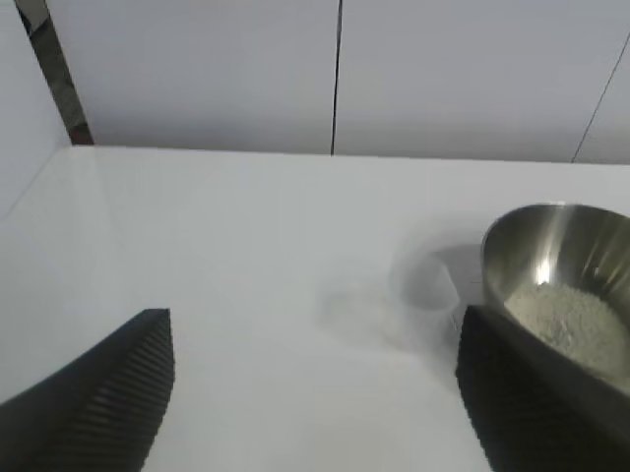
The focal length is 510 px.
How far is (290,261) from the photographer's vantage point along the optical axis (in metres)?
0.57

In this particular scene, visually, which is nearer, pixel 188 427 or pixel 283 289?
pixel 188 427

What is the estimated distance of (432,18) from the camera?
2.282 feet

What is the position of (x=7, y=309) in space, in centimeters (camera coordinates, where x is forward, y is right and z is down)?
(51.2, -31.3, 8.6)

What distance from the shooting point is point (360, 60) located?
0.74m

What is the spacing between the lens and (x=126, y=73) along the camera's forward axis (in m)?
0.75

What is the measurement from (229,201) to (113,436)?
564 mm

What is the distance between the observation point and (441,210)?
651mm

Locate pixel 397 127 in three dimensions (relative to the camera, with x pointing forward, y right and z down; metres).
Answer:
(0.813, 0.121, -0.153)

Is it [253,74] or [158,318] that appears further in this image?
[253,74]

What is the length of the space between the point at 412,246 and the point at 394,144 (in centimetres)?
28.2

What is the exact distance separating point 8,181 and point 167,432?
0.40m

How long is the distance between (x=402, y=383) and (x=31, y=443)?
43.5 centimetres

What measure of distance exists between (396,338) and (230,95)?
461mm

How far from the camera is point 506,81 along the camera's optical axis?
0.76 meters

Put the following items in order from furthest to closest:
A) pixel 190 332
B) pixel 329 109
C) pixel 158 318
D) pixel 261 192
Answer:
pixel 329 109 > pixel 261 192 > pixel 190 332 > pixel 158 318

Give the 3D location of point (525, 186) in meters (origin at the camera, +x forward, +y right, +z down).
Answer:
(0.699, 0.279, -0.050)

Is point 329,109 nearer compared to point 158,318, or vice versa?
point 158,318

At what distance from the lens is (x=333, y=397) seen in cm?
45.7

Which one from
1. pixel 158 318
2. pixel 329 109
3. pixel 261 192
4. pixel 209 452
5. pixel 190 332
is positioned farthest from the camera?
pixel 329 109

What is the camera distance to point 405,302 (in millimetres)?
539

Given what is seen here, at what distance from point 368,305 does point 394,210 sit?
158 mm

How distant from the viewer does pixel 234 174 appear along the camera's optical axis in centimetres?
68.5
